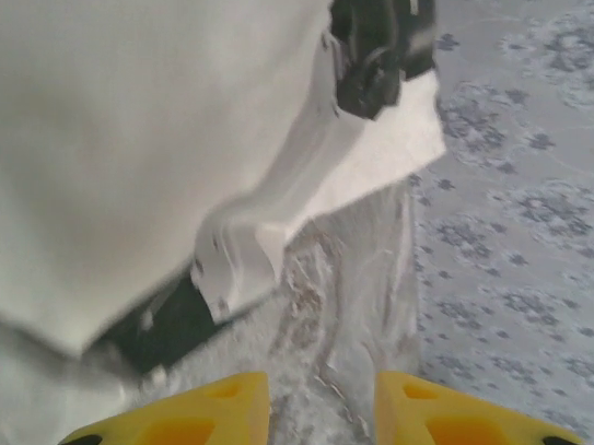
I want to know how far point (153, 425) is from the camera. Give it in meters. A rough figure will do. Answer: About 0.07 meters.
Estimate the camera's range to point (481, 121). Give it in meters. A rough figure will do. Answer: About 0.28 meters.
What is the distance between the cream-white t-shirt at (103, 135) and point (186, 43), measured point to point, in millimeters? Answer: About 31 millimeters.
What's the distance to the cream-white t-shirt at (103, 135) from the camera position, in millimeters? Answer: About 102 millimeters.
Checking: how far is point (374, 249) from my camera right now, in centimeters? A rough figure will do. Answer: About 31 centimeters.
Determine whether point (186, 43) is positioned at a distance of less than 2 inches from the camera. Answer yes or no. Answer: No.
